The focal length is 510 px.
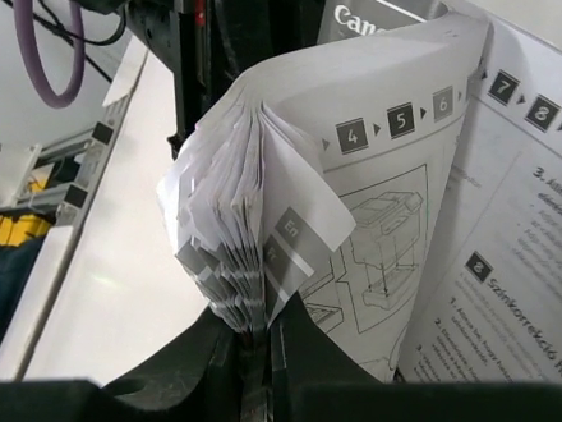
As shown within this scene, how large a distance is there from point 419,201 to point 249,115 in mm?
66

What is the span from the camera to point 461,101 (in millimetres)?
145

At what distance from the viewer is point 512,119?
0.138 meters

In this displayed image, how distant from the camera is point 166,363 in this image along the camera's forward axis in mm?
84

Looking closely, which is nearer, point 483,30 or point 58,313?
point 483,30

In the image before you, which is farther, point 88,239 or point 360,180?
point 88,239

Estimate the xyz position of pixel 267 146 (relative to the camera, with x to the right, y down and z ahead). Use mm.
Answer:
(-3, -14, 108)

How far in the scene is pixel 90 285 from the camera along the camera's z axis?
654 mm

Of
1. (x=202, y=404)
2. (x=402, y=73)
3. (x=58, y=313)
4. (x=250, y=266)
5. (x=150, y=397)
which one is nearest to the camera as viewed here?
(x=150, y=397)

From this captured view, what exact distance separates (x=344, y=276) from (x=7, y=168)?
114.9cm

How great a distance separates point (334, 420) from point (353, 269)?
12.3 cm

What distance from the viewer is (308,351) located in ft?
0.294

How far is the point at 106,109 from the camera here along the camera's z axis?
0.920m

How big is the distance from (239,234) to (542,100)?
87 mm

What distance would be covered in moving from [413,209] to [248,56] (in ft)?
0.322

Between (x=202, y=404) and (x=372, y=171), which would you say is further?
(x=372, y=171)

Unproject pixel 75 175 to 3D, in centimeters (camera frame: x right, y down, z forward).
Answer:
(-36.9, -6.3, 90.8)

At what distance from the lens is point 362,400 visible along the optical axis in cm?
3.3

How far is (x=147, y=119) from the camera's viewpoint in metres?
0.750

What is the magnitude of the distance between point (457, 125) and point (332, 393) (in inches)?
5.09

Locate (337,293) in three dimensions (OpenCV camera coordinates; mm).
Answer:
(17, 25, 154)

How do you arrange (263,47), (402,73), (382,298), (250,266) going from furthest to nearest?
(263,47)
(382,298)
(402,73)
(250,266)

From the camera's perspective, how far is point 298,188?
0.104m
